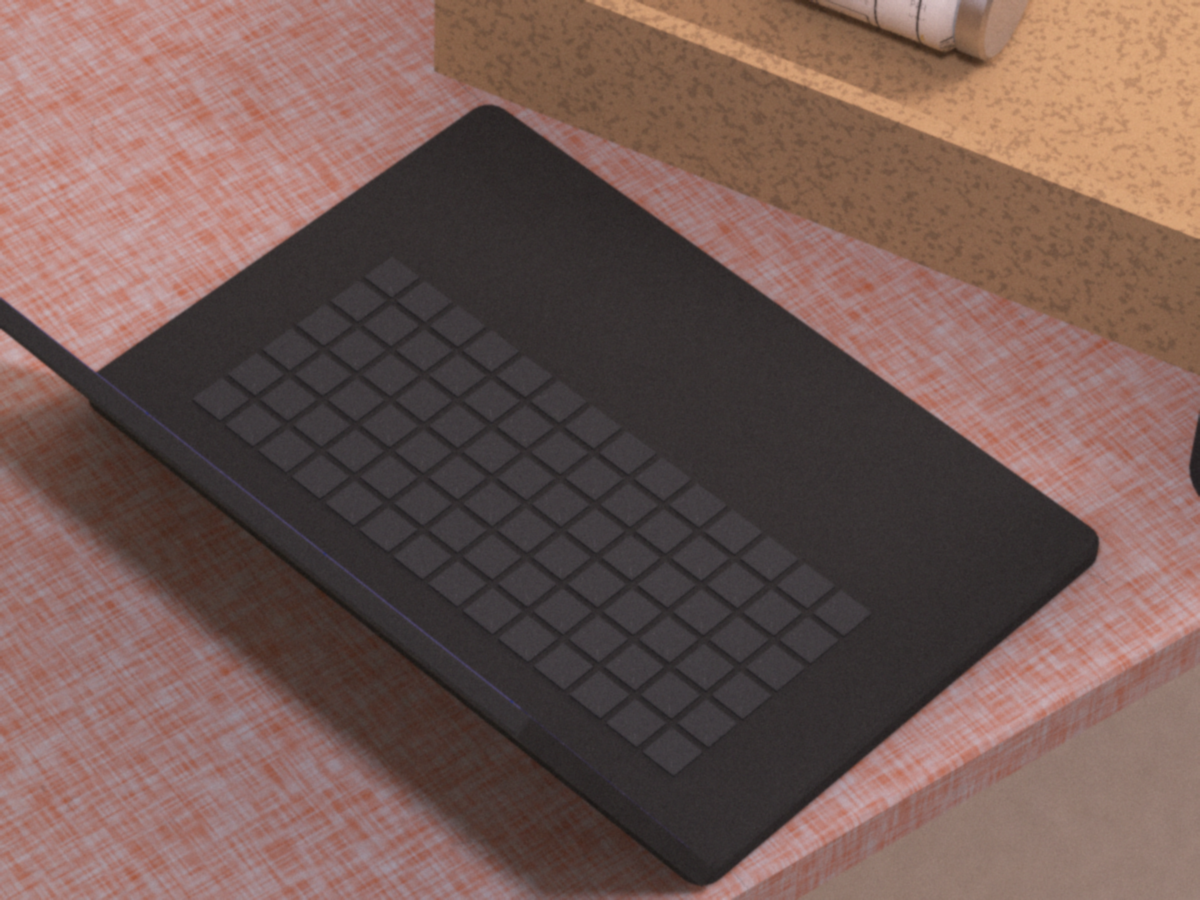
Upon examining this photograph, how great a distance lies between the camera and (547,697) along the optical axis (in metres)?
1.757

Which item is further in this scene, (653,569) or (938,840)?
(938,840)

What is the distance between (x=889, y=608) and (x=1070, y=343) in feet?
0.564

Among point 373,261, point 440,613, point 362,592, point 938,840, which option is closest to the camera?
point 362,592

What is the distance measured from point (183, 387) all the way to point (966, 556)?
0.318 metres

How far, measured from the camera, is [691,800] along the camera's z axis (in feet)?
5.666

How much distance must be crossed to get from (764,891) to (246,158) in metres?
0.421

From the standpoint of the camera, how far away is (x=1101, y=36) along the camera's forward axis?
2.015 meters

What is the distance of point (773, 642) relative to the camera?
1.777m

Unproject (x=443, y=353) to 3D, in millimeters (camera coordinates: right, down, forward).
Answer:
(-63, -39, 1868)

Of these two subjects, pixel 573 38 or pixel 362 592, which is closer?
pixel 362 592

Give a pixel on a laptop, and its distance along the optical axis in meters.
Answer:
(592, 485), 1.825 meters

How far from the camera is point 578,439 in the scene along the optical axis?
6.043 ft

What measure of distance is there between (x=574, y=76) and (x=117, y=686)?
13.86 inches

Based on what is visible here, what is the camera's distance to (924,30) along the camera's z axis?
1975mm

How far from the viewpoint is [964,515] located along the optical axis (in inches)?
71.75

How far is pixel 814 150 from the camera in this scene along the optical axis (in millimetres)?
1911

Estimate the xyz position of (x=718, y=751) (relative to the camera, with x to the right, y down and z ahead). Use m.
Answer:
(0.044, 0.113, 1.742)
